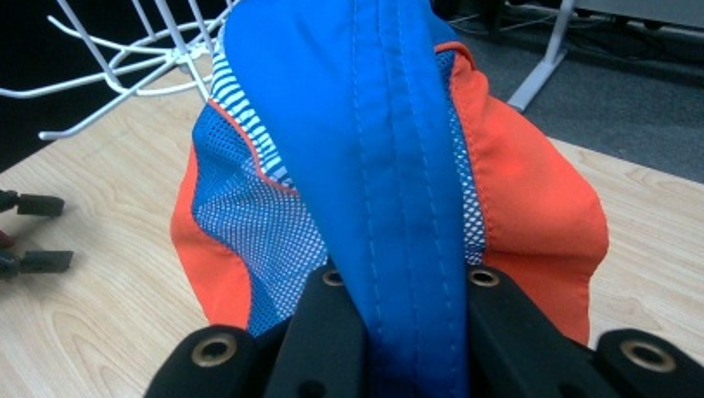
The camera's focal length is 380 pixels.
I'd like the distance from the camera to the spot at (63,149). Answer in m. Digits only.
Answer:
0.540
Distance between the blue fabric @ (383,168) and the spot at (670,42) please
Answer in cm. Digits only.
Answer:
225.4
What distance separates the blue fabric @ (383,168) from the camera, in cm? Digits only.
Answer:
7.5
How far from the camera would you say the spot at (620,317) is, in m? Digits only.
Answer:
0.313
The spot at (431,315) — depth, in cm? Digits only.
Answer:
6.9
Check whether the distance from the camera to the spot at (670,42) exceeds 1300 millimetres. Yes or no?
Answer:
yes
